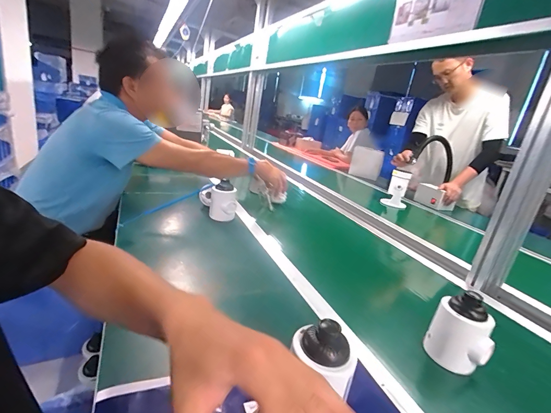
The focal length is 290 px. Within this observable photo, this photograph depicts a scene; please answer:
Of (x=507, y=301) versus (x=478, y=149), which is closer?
(x=507, y=301)

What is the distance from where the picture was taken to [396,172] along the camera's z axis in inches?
55.72

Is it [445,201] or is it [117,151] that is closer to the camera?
[117,151]

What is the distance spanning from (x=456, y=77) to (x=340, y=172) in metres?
1.045

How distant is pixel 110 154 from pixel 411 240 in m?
1.009

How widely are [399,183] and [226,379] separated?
4.616ft

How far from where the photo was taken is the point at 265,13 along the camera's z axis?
2051 mm

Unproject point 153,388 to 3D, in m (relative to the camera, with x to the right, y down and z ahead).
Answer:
(-0.146, 0.219, 0.353)

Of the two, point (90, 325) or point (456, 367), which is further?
point (90, 325)

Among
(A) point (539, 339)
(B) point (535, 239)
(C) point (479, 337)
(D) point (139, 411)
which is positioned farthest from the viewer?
(B) point (535, 239)

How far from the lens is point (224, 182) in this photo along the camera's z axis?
0.911 metres

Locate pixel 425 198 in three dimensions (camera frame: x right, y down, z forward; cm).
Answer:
(78.0, -4.2, 153.2)

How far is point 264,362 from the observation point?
0.623ft

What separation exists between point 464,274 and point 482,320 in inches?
18.86

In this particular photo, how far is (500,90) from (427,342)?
4.077 feet

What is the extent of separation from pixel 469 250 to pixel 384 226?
0.527 metres

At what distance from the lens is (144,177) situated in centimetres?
136.9

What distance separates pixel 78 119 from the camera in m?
0.806

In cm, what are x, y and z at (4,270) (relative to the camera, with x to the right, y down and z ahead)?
(-23.0, 5.5, 25.1)

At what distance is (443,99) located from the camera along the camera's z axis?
1557 millimetres

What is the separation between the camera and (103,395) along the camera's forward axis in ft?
1.107

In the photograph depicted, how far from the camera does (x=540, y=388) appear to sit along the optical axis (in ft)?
1.565

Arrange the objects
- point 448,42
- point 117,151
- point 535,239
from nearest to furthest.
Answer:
point 448,42 < point 117,151 < point 535,239
